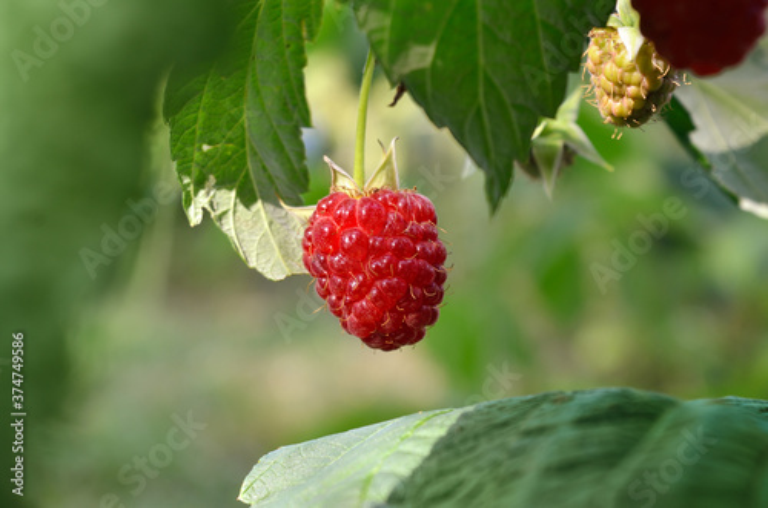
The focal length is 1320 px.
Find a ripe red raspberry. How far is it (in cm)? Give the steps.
Location: (378, 264)
Edges: (344, 192), (409, 343)
Apparent size = sqrt((409 - 344)^2 + (343 - 192)^2) = 164 px
Physical size ≈ 2.2 cm
Distance = focal length * physical size / apparent size = 1320 * 2.2 / 164 = 17.7 cm
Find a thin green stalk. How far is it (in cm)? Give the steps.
Location: (363, 122)
Edges: (358, 184), (369, 49)
Apparent size = sqrt((369 - 358)^2 + (184 - 49)^2) = 135 px
Physical size ≈ 1.8 cm
Distance = focal length * physical size / apparent size = 1320 * 1.8 / 135 = 17.6 cm
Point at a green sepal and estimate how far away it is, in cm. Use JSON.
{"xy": [386, 171], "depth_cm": 18.2}
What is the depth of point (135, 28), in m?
0.090
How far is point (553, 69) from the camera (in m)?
0.128
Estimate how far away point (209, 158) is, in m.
0.155
